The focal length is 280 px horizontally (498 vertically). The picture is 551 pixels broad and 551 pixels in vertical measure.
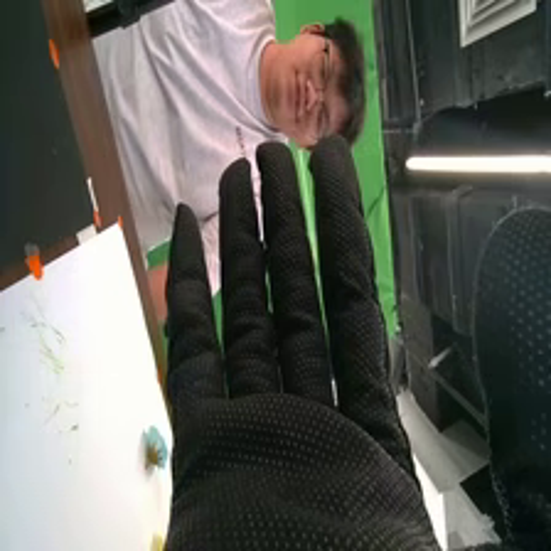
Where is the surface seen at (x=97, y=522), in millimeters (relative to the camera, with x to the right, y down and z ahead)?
(-169, 131, 257)

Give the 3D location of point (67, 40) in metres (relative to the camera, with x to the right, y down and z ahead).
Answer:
(-0.246, -0.153, 0.322)

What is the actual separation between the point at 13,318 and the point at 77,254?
0.091 meters

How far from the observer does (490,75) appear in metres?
1.071

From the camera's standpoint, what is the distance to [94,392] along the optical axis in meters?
0.283

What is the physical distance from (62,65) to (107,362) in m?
0.192

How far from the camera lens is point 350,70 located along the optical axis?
0.595m

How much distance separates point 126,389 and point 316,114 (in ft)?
1.585

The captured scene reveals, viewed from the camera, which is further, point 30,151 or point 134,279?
point 134,279

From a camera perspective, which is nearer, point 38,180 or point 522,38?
point 38,180

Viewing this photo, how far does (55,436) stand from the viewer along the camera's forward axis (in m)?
0.224

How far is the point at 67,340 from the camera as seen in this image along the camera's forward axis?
0.256 meters

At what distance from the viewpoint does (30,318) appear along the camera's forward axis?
8.62 inches

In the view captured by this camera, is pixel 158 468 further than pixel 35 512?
Yes

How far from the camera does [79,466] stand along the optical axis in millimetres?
246

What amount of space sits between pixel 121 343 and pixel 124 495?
10.4 centimetres

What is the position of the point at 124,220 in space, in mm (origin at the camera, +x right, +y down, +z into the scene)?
(-231, -45, 415)

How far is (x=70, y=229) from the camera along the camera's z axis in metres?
0.280

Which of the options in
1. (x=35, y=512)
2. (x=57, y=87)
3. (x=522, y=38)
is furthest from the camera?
(x=522, y=38)

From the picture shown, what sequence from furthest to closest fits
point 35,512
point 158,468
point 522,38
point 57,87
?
1. point 522,38
2. point 158,468
3. point 57,87
4. point 35,512

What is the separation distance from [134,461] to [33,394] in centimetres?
15.2

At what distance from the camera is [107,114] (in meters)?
0.402

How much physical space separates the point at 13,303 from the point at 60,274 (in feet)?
0.180
